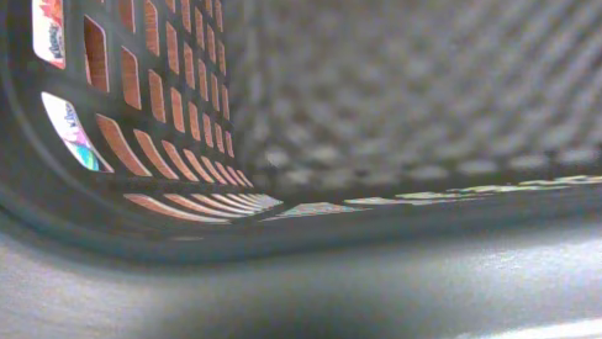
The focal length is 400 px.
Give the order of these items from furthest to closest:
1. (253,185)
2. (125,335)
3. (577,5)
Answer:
(577,5) → (253,185) → (125,335)

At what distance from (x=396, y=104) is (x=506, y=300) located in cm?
27.0

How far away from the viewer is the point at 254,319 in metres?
0.056

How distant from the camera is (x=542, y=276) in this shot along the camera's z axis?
0.188ft

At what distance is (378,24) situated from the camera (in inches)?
12.81

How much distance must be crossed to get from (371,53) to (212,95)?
131 mm

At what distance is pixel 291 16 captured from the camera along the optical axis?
32.8 centimetres

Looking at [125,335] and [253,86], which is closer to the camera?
[125,335]

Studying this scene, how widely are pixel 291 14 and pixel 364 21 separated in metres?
0.059

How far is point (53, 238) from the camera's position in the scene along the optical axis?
0.058 meters

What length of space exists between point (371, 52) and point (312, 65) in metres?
0.048

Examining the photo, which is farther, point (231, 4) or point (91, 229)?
point (231, 4)

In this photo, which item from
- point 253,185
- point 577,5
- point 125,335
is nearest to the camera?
point 125,335

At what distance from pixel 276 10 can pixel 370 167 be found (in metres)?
0.149

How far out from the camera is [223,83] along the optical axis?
30.8cm

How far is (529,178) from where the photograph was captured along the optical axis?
0.302 meters

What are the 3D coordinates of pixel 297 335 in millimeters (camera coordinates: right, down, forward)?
(0, 23, 56)

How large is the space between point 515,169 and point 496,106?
0.050 m

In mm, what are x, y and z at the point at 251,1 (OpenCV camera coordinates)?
(-41, -138, 329)

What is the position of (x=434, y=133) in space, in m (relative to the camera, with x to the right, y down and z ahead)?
(0.101, -0.027, 0.309)

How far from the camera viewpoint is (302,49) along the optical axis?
32.3cm

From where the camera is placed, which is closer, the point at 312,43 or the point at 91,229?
the point at 91,229

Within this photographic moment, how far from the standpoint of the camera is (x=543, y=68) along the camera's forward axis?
31.6 cm
